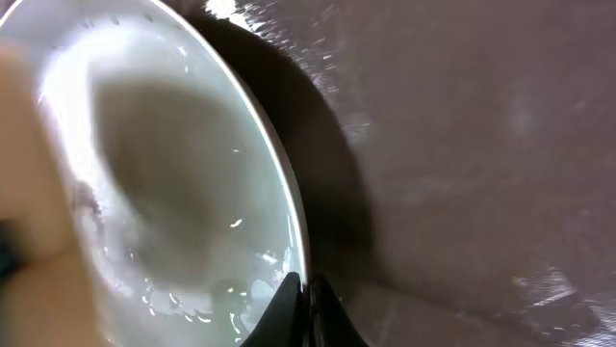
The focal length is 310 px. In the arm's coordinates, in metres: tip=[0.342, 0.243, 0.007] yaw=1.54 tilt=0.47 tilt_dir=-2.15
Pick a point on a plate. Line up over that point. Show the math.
Plate: pixel (173, 184)
Spot straight below the gripper: (320, 267)
Error right in the image: about -0.066 m
Error up in the image: about 0.022 m
Image right, in the arm's axes = (cos(yaw), sin(yaw)) = (cos(1.54), sin(1.54)) = (0.031, 1.000)
Image up, in the arm's axes = (-sin(yaw), cos(yaw)) = (-1.000, 0.031)
Move = error right * image right + error up * image up = -0.066 * (0.031, 1.000) + 0.022 * (-1.000, 0.031) = (-0.024, -0.065) m
Target = tip + move = (0.342, 0.243) + (-0.024, -0.065) = (0.318, 0.178) m
Length of the move = sqrt((-0.024)^2 + (-0.065)^2) = 0.069 m
Lined up before moving (within 0.02 m)? 0.069 >= 0.02, so no
